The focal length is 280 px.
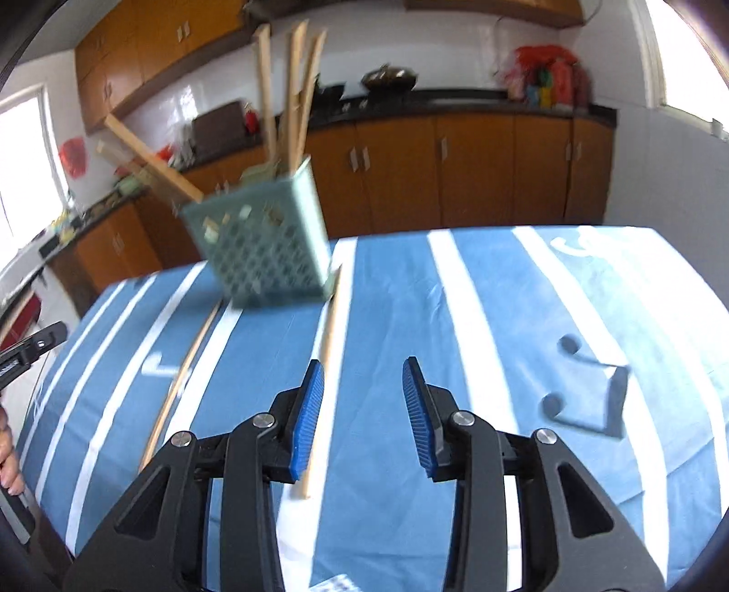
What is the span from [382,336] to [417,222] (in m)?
1.31

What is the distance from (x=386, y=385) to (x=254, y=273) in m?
0.18

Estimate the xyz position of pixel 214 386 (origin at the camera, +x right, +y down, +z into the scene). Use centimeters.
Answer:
(-14.4, 8.7, 23.4)

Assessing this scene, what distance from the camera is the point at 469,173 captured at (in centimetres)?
126.5

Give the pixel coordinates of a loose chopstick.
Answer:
(324, 364)

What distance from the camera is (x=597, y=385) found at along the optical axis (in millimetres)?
166

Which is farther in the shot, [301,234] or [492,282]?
[492,282]

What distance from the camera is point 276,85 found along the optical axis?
1417 millimetres

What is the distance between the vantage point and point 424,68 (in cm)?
133.6

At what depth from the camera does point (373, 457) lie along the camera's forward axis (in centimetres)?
16.9

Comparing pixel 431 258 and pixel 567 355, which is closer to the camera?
pixel 567 355

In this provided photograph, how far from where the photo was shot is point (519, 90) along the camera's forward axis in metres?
1.25

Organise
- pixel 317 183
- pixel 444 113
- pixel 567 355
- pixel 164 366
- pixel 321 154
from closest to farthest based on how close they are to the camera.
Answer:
pixel 567 355
pixel 164 366
pixel 444 113
pixel 321 154
pixel 317 183

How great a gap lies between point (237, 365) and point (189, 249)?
1737 millimetres

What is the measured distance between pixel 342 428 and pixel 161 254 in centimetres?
206.5

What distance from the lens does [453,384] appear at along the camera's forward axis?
0.20 metres

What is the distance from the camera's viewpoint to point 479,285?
11.38 inches

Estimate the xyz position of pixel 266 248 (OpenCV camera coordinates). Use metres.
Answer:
(-0.096, -0.046, 0.262)
